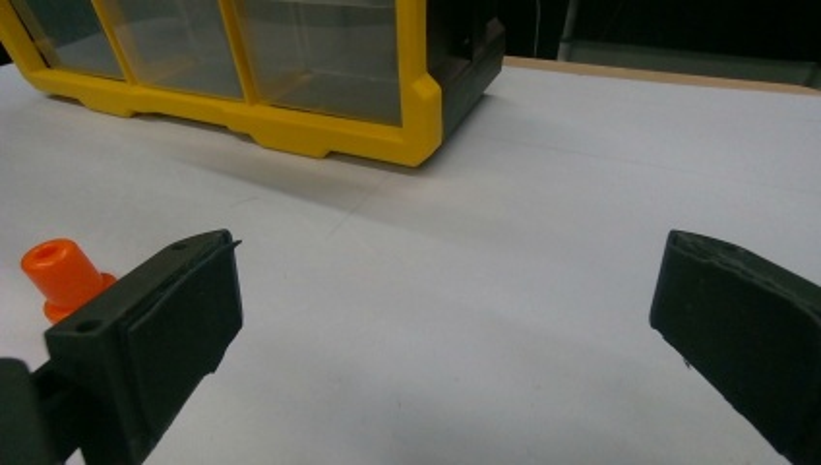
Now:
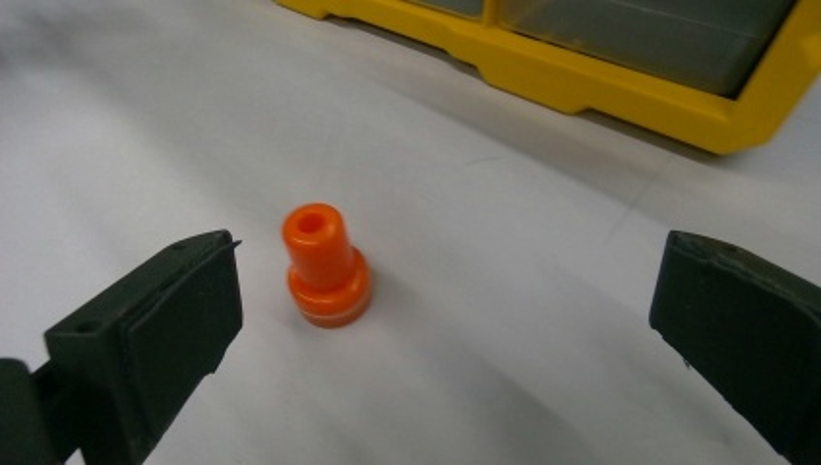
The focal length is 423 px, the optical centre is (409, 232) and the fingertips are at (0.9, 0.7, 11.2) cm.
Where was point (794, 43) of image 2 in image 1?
[409, 86]
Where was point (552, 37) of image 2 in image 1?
[302, 106]
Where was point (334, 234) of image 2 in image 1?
[67, 256]
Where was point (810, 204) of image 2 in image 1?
[475, 189]
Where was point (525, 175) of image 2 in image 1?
[277, 205]
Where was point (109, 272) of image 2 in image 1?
out of view
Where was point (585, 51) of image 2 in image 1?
[325, 112]
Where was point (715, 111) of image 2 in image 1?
[396, 137]
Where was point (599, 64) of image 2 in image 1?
[328, 119]
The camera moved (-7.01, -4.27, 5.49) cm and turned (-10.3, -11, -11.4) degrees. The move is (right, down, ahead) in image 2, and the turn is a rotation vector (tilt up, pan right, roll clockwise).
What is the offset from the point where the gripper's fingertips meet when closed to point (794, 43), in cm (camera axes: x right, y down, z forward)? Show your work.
In image 1: (409, 86)
Lens distortion: small
Without the rotation = (409, 86) rotated by (10.3, 11, 11.4) degrees = (535, 1)
Shift in x = 535 - 794 = -259 px
Pixels from centre = 535 - 409 = 126 px
Depth = (focal length · move right - pixels from centre · move ahead) / shift = (423 · (-7.01) - 126 · 5.49) / (-259) = (-2965.23 - 691.74) / (-259) = -3656.97 / (-259) = 14.1 cm
Right of the camera = (x - centre x) · depth / focal length = (794 - 409) · 14.1 / 423 = 12.8 cm
Down from the camera = (y - centre y) · depth / focal length = (43 - 232) · 14.1 / 423 = -6.3 cm
From the fingertips = (right, down, depth) - fingertips = (12.8, -6.3, 14.1) - (0.9, 0.7, 11.2) = (11.9, -7.0, 2.9) cm
If I closed now, would that point be between the fingertips? no
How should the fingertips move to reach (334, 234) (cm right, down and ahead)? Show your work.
In image 1: (67, 256)
Lens distortion: small
Without the rotation = (67, 256) rotated by (10.3, 11, 11.4) degrees = (188, 128)
Shift in x = 188 - 334 = -146 px
Pixels from centre = 188 - 409 = -221 px
Depth = (focal length · move right - pixels from centre · move ahead) / shift = (423 · (-7.01) - (-221) · 5.49) / (-146) = (-2965.23 - (-1213.29)) / (-146) = -1751.94 / (-146) = 12.0 cm
Right of the camera = (x - centre x) · depth / focal length = (334 - 409) · 12.0 / 423 = -2.1 cm
Down from the camera = (y - centre y) · depth / focal length = (234 - 232) · 12.0 / 423 = 0.1 cm
From the fingertips = (right, down, depth) - fingertips = (-2.1, 0.1, 12.0) - (0.9, 0.7, 11.2) = (-3.0, -0.6, 0.8) cm
If I closed now, would that point be between the fingertips? maybe
